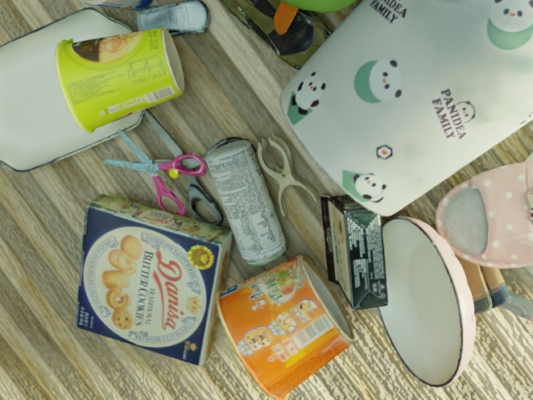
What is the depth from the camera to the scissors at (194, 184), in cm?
91.8
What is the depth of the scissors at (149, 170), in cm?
91.4
